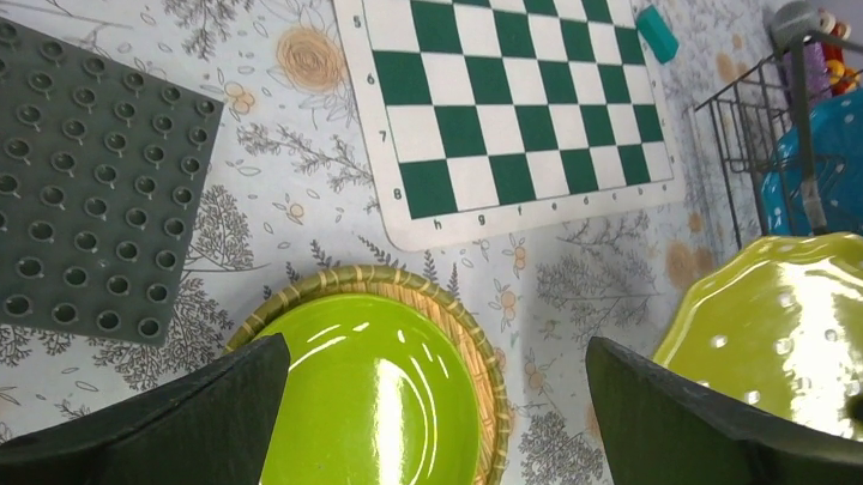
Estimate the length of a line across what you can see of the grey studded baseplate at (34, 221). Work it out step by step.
Actual span ≈ 12.5 cm
Endpoints: (11, 323), (76, 48)
Apparent span = √((76 - 11)² + (323 - 48)²) = 283 px
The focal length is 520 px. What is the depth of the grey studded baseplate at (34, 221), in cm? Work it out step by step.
Depth = focal length × actual span / apparent span = 520 × 12.5 / 283 = 23.0 cm
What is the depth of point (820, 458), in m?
0.06
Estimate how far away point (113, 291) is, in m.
0.23
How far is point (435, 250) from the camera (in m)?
0.33
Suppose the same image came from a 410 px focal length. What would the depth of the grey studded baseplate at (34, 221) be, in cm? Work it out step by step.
Depth = focal length × actual span / apparent span = 410 × 12.5 / 283 = 18.1 cm
